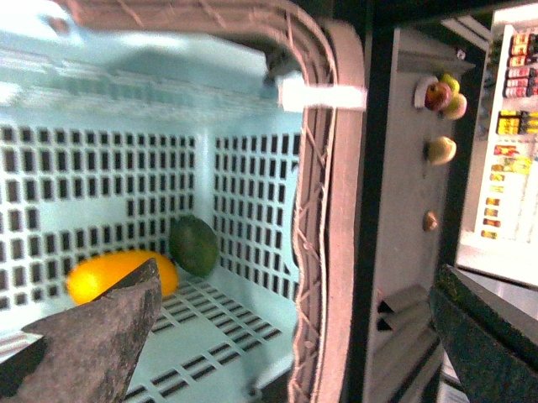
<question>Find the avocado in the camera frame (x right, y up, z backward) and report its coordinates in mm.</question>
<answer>(-90, -48, -402)</answer>
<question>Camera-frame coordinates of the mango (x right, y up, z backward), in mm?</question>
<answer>(-173, -70, -345)</answer>
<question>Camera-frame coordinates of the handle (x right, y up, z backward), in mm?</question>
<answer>(28, -2, -140)</answer>
